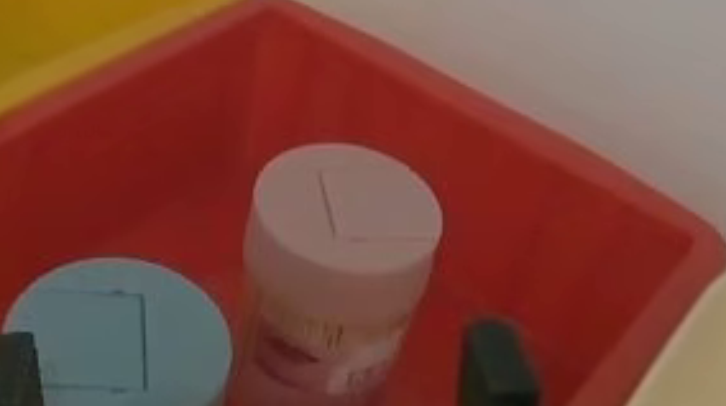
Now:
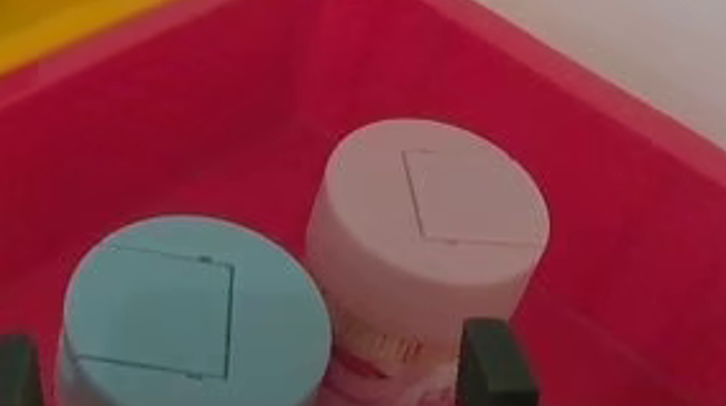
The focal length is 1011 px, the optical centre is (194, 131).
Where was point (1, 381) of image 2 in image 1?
on the gripper
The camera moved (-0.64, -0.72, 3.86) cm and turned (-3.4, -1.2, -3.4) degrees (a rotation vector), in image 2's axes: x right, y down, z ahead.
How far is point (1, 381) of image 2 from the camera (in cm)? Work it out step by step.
In image 1: it moves with the camera, so can't triangulate
Depth by eye: about 15.5 cm
